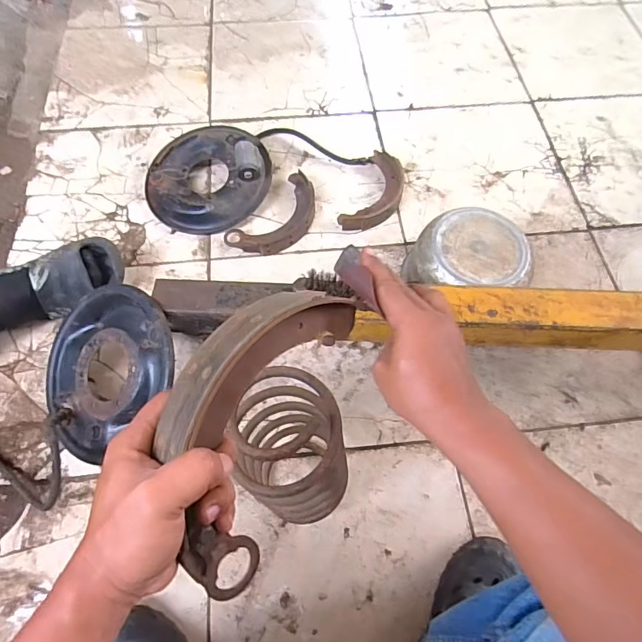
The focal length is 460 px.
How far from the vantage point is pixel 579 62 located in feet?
3.852

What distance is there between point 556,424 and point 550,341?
17.3 centimetres

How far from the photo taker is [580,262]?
932 millimetres

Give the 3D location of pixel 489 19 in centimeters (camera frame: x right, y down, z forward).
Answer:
(45.8, -82.2, 125.2)

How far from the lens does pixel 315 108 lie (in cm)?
112.4

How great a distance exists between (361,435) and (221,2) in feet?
4.160

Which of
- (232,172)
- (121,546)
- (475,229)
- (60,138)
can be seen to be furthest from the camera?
(60,138)

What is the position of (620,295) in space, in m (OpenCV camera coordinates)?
(0.464, -0.039, 0.711)

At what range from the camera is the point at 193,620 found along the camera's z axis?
2.136 feet

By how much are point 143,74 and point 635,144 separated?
47.61 inches

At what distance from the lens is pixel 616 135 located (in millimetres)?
1089

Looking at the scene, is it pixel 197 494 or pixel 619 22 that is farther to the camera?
pixel 619 22

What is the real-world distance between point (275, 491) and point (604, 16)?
1.516m

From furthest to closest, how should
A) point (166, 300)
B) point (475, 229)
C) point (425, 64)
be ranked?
point (425, 64)
point (475, 229)
point (166, 300)

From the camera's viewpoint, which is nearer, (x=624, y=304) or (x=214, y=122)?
(x=624, y=304)

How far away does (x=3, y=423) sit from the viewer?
78.1cm

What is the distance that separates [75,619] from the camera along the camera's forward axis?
239 millimetres

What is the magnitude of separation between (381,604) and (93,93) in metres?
1.257

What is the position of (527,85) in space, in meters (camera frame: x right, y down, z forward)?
(0.517, -0.591, 1.151)

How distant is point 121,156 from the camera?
3.446 feet

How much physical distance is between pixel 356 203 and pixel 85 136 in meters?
0.661

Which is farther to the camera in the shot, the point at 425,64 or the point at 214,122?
the point at 425,64

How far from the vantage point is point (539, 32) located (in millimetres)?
1220
